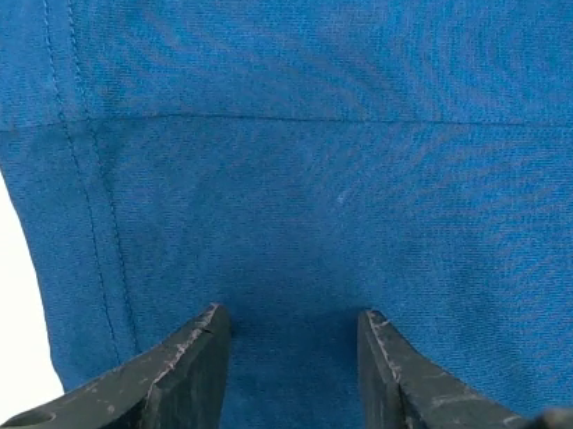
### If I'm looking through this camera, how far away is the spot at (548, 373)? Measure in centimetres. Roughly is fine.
That's 14 centimetres.

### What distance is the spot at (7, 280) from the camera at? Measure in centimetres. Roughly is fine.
Roughly 16 centimetres.

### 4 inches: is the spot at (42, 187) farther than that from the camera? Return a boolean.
True

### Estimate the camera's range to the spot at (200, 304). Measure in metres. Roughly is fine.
I'd estimate 0.15 metres.

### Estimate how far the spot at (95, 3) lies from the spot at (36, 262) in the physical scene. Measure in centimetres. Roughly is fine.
Somewhere around 7 centimetres.

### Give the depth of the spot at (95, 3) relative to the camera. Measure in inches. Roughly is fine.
It's roughly 6 inches from the lens.

